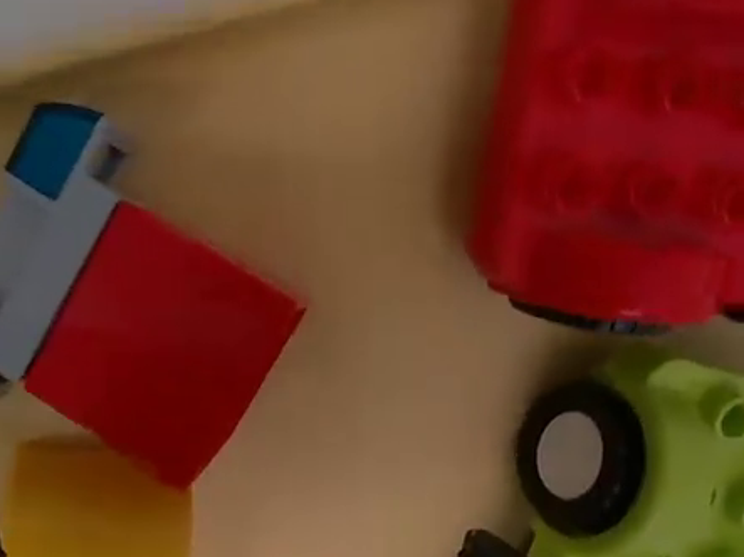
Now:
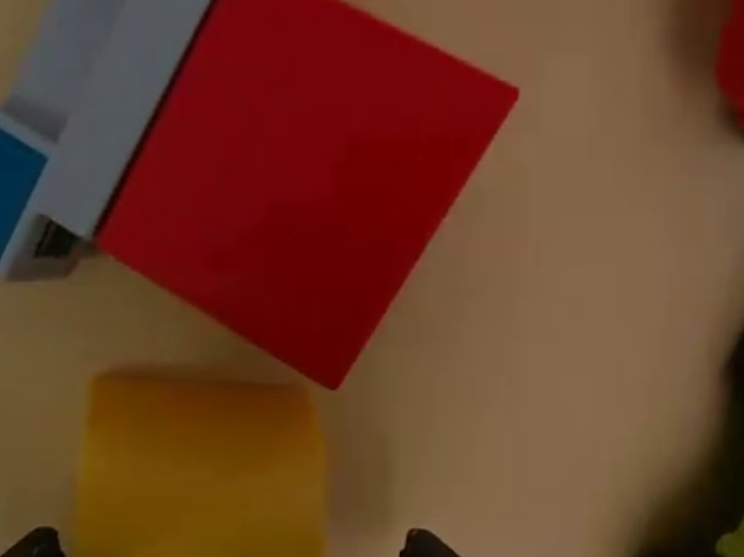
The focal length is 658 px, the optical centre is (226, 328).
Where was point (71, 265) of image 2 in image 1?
[7, 388]
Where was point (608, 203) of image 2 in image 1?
[414, 332]
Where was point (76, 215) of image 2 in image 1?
[8, 367]
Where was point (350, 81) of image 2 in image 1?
[192, 291]
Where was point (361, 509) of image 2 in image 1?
out of view
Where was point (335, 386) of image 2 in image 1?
[185, 491]
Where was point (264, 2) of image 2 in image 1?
[137, 234]
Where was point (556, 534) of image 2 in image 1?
out of view
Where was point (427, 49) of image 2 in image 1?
[241, 274]
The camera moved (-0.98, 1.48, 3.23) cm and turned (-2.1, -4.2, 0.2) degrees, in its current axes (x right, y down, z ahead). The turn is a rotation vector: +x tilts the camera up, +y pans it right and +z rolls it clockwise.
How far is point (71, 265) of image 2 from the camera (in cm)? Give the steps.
In image 1: (7, 388)
Lens distortion: small
Without the rotation = (7, 388) rotated by (2.1, 4.2, -0.2) degrees = (60, 363)
Shift in y = 363 − 265 = 98 px
Pixels from centre = 363 − 328 = 35 px
Depth = (focal length × move down − pixels from centre × move ahead) ÷ shift = (658 × 1.48 − 35 × 3.23) ÷ 98 = (973.84 − 113.05) ÷ 98 = 860.79 ÷ 98 = 8.8 cm
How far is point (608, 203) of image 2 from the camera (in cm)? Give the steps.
In image 1: (414, 332)
Lens distortion: small
Without the rotation = (414, 332) rotated by (2.1, 4.2, -0.2) degrees = (467, 307)
Shift in x = 467 − 608 = -141 px
Pixels from centre = 467 − 226 = 241 px
Depth = (focal length × move right − pixels from centre × move ahead) ÷ shift = (658 × (-0.98) − 241 × 3.23) ÷ (-141) = (-644.84 − 778.43) ÷ (-141) = -1423.27 ÷ (-141) = 10.1 cm
